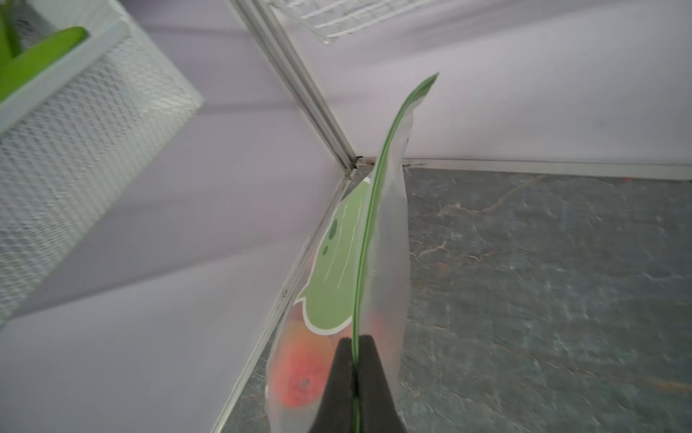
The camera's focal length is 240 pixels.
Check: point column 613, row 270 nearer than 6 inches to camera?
no
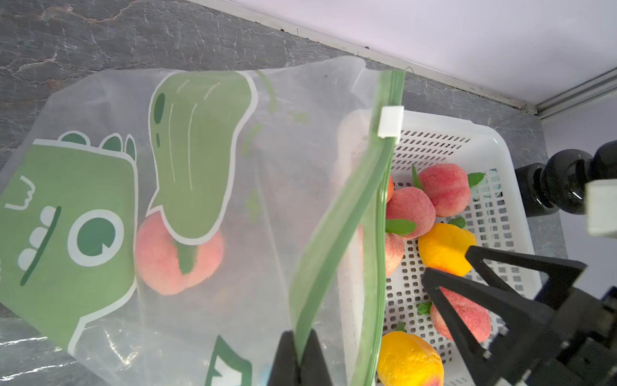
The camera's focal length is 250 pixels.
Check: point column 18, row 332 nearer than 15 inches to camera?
yes
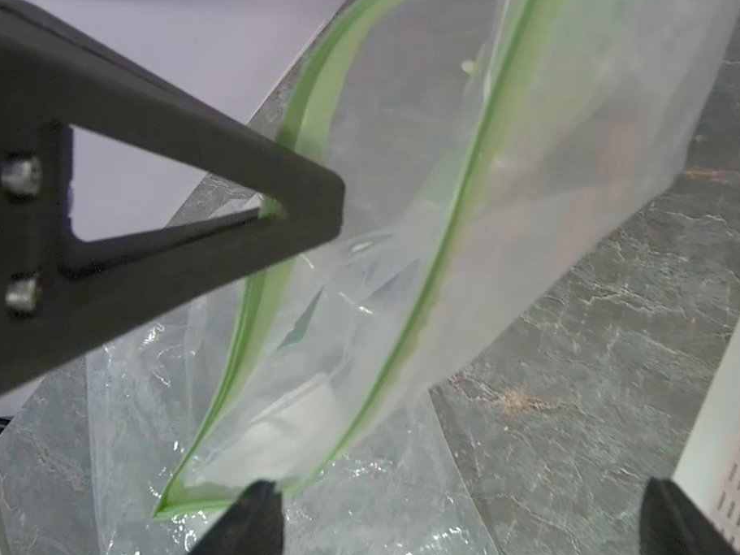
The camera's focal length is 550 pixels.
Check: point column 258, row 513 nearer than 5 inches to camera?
yes
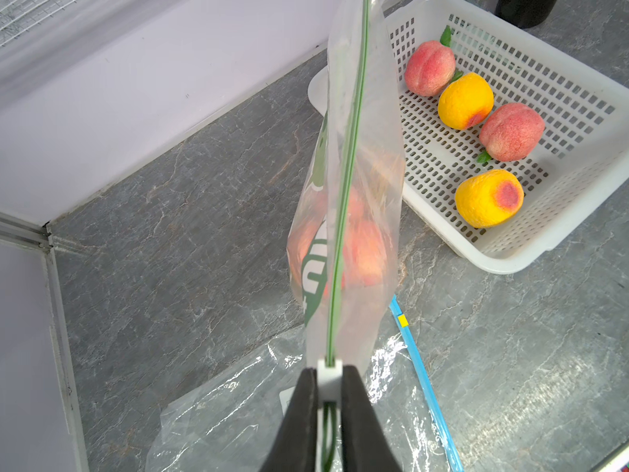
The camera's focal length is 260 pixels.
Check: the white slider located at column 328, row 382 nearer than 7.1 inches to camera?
yes
